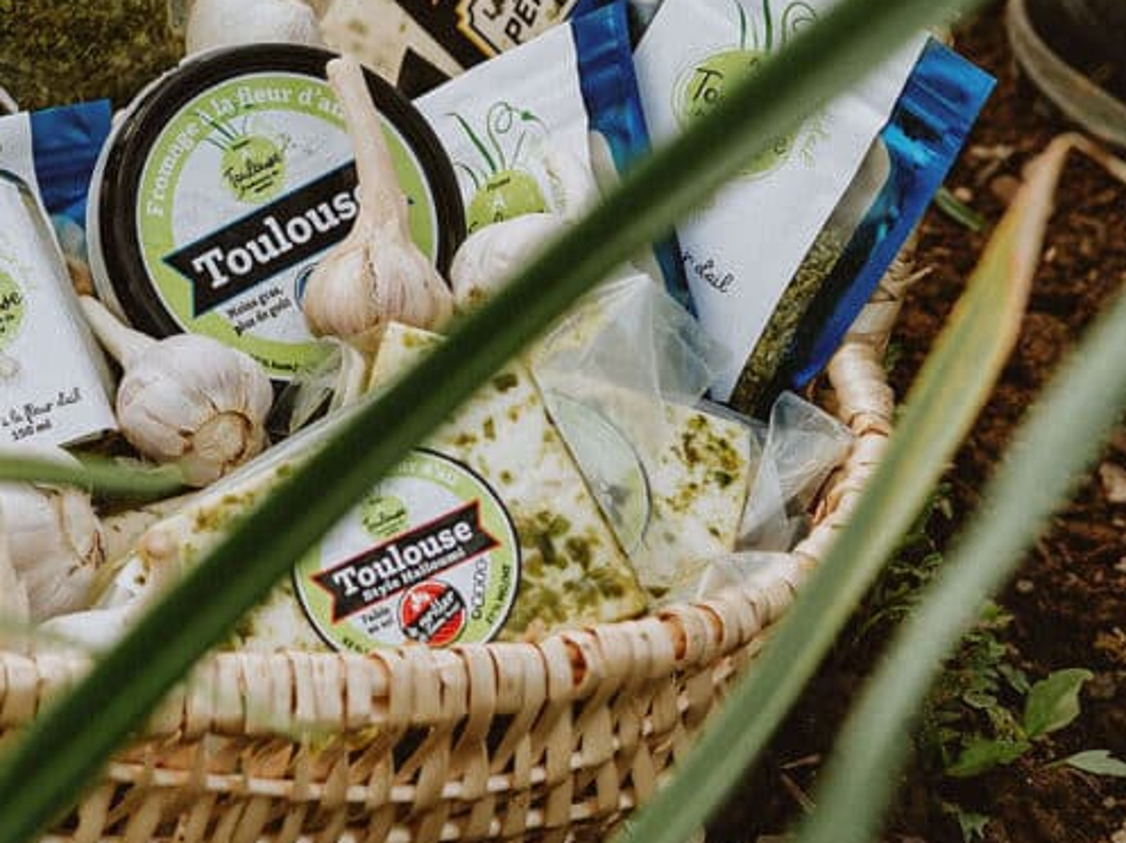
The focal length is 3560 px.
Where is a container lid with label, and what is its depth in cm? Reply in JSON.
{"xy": [248, 198], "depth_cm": 92.2}
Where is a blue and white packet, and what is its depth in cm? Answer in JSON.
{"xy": [805, 177], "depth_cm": 89.6}
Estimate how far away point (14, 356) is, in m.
0.885
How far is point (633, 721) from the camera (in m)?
0.829
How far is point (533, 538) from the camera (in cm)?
84.6
